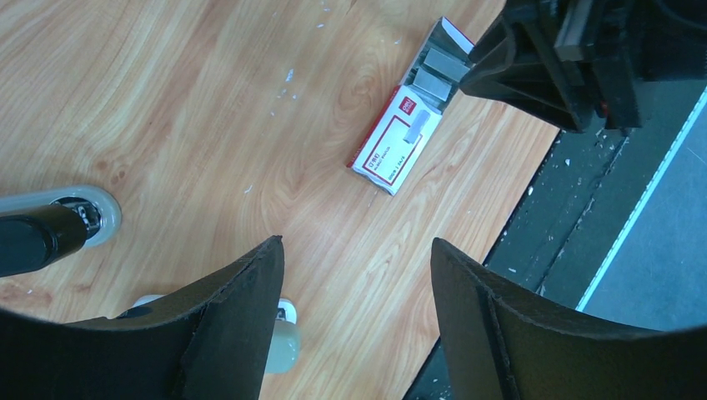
farther from camera: pixel <473, 219> or pixel <399, 59>? Answer in a sentence.
Pixel <473, 219>, it's more distant.
farther from camera: pixel <435, 182> or pixel <154, 51>? Answer in a sentence.
Pixel <435, 182>, it's more distant.
farther from camera: pixel <548, 317> or pixel <154, 128>? Answer in a sentence.
Pixel <154, 128>, it's more distant.
What is the distance between the camera and pixel <526, 184>? Answer in a sentence.
It's about 306 millimeters away.
What's the as-the-crow-flies distance from pixel <548, 317> to pixel <154, 51>? Answer in a sentence.
It comes to 238 millimeters.
